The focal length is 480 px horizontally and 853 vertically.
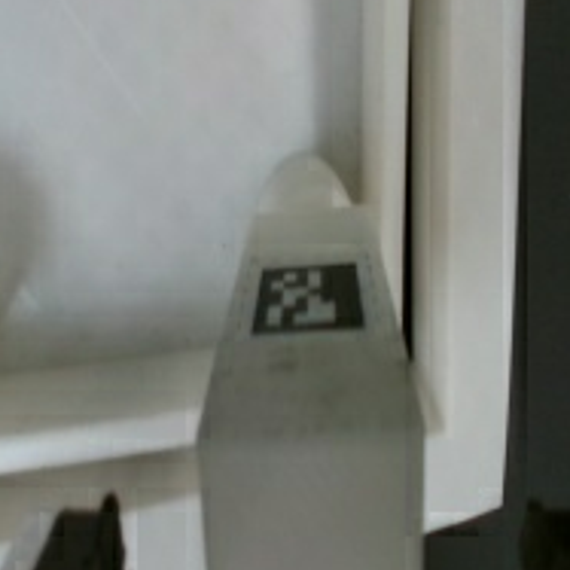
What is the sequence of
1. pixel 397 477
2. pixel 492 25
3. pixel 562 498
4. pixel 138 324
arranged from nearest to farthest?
1. pixel 397 477
2. pixel 492 25
3. pixel 138 324
4. pixel 562 498

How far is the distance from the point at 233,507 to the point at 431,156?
3.64 inches

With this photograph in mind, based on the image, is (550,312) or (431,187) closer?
(431,187)

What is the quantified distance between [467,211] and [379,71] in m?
0.034

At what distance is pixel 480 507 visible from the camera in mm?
155

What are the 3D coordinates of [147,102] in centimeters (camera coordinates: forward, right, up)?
(14.8, -4.2, 3.2)

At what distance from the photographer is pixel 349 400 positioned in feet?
0.220

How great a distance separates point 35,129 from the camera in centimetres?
14.7

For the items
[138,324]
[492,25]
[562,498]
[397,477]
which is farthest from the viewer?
[562,498]

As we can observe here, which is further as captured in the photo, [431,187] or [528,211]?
[528,211]

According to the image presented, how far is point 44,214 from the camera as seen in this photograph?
0.151 meters

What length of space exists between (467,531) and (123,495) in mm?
131

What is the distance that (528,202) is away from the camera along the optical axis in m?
0.168

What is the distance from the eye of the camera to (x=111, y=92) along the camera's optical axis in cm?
14.7

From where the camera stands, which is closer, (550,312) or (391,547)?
(391,547)

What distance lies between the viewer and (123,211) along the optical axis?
0.504ft

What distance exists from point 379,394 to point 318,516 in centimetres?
1.3

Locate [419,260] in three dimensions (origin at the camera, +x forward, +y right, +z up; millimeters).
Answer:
(153, 43, 4)

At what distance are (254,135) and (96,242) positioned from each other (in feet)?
0.178

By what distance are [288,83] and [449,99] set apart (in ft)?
0.161

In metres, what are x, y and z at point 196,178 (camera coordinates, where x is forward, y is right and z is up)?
(0.154, -0.028, 0.019)

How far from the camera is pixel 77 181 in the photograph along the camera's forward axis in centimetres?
15.1

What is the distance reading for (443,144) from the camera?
0.132 metres
